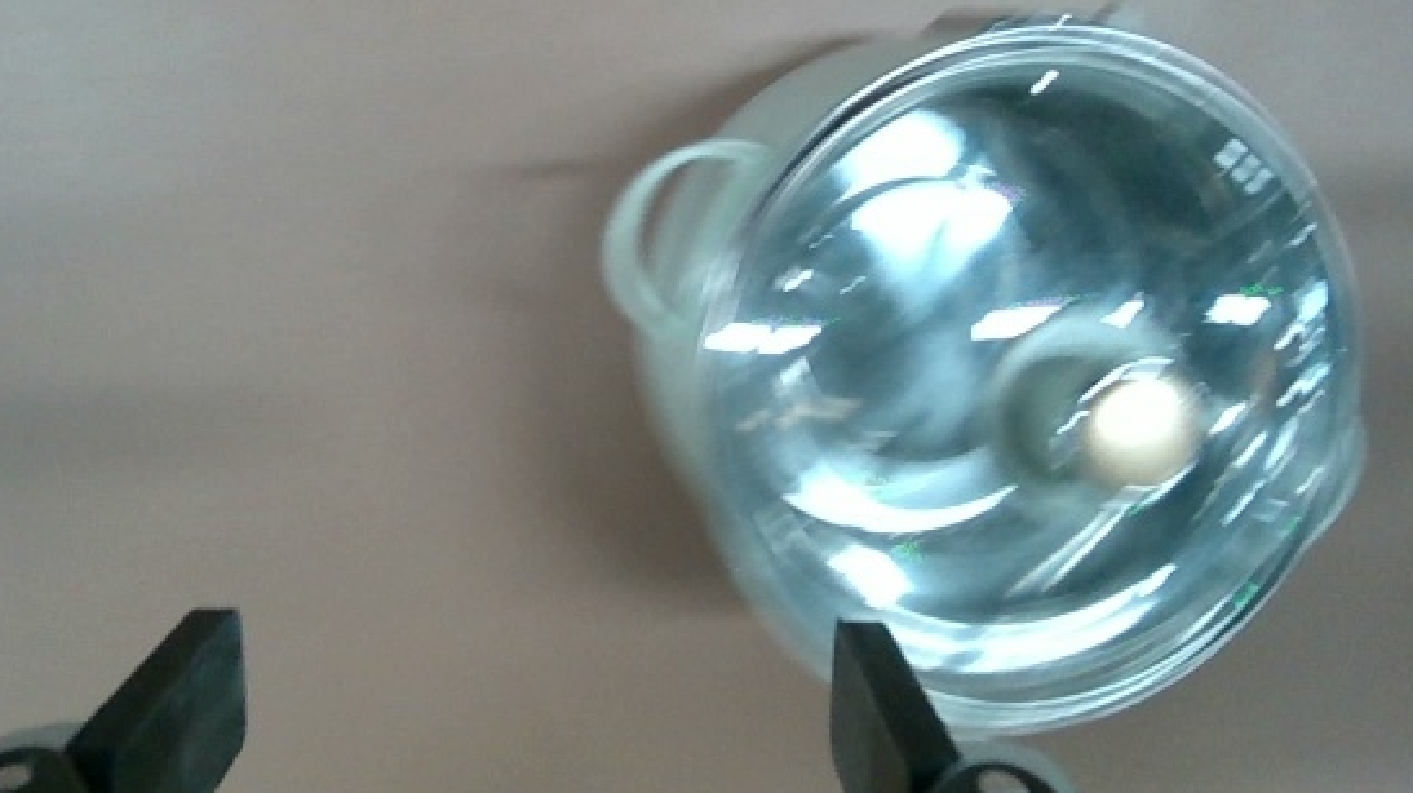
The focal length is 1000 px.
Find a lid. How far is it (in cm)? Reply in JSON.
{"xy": [1026, 347], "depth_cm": 35.2}
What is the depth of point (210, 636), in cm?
13.9
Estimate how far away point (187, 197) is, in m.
0.443
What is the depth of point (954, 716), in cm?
36.9
